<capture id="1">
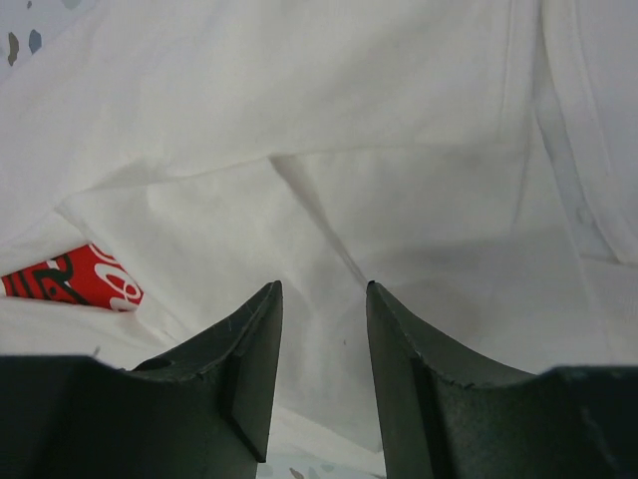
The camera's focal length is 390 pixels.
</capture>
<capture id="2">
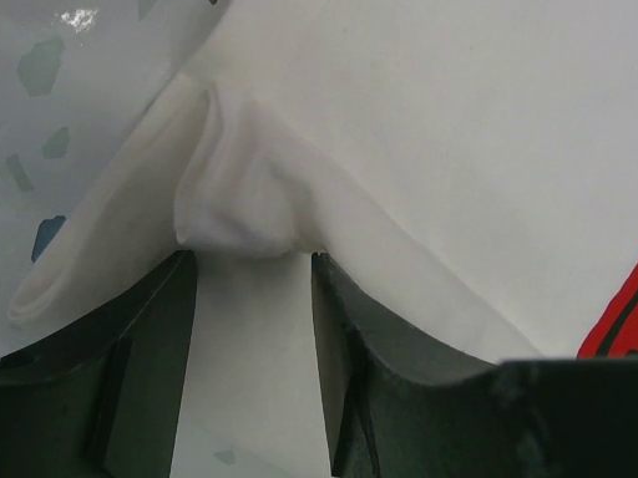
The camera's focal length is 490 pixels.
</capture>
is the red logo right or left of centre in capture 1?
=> left
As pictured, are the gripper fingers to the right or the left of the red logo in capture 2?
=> left
